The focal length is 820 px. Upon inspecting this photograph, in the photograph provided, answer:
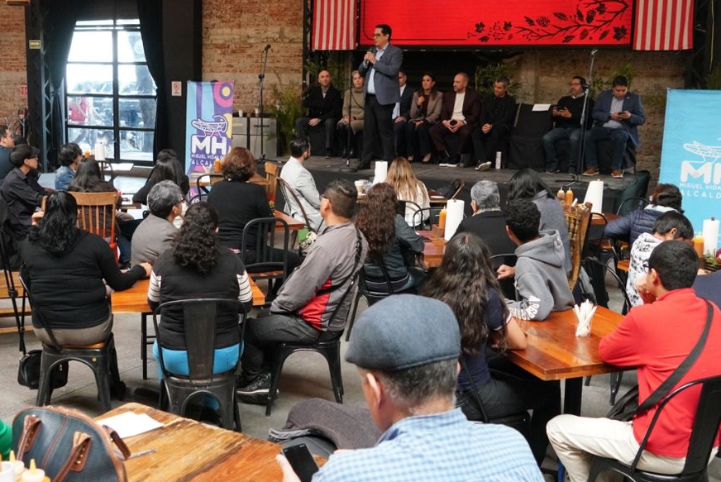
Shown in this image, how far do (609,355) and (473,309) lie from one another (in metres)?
0.56

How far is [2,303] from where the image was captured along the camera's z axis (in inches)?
259

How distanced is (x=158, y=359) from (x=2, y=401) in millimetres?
1328

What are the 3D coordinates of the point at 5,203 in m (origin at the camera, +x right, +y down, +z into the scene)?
(-2.70, -0.28, 6.09)

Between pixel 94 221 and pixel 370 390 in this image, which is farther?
pixel 94 221

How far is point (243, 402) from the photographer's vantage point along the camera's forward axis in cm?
462

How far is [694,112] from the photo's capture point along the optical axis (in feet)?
30.0

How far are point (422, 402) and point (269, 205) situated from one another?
4310 mm

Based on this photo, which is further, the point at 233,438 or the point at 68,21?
the point at 68,21

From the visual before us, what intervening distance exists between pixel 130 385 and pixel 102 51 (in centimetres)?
1028

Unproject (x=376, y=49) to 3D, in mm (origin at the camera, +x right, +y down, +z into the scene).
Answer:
(183, -2315, 9916)

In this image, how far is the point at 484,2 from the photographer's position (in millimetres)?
10520

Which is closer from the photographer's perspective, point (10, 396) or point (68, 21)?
point (10, 396)

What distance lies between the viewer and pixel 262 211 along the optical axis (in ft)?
18.4

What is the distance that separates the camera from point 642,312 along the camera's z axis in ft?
10.4

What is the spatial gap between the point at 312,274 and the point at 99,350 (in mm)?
1158

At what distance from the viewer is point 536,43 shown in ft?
34.0

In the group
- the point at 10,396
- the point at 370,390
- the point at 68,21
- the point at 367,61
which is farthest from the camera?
the point at 68,21

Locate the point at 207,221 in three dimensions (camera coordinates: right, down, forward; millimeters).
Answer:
(-700, -88, 3719)

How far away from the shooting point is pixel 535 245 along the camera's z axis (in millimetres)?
3947

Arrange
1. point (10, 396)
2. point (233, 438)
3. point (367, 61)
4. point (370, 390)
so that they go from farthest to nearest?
point (367, 61)
point (10, 396)
point (233, 438)
point (370, 390)

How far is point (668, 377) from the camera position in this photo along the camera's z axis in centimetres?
308

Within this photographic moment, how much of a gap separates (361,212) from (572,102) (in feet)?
19.8
